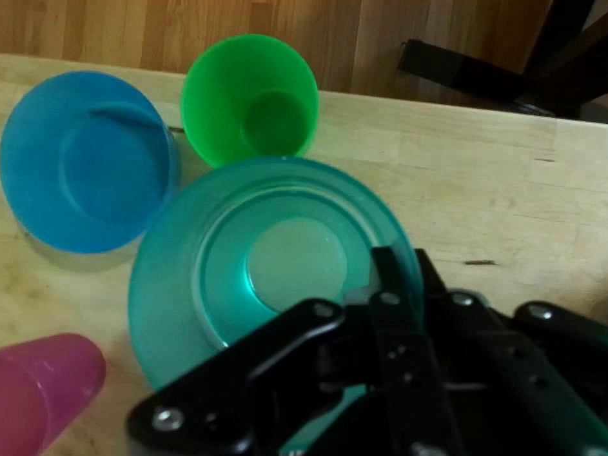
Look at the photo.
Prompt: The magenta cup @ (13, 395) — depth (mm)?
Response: Around 286 mm.

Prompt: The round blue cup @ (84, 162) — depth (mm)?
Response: Around 356 mm.

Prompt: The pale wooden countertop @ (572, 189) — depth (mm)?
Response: Around 318 mm.

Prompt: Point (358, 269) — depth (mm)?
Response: Around 180 mm.

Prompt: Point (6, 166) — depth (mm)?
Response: Around 318 mm.

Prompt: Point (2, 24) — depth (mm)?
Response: Around 1316 mm.

